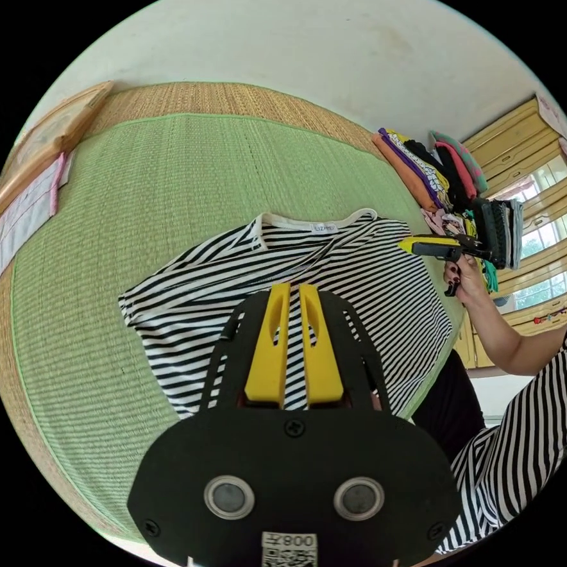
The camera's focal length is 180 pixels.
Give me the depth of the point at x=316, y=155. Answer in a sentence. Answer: Seen from the camera, the point at x=316, y=155 lies at a depth of 0.453m.
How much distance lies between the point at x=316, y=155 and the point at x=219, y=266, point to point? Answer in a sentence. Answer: Taking depth into account, the point at x=316, y=155 and the point at x=219, y=266 are 0.450m apart.
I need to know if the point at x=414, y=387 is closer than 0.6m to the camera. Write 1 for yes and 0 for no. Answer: 1
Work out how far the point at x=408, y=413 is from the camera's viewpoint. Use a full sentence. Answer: The distance between the camera and the point at x=408, y=413 comes out to 0.301m.
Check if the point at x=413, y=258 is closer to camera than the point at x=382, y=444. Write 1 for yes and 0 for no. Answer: 0
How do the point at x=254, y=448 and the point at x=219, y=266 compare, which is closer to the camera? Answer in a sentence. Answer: Of the point at x=254, y=448 and the point at x=219, y=266, nearest the camera position is the point at x=254, y=448.
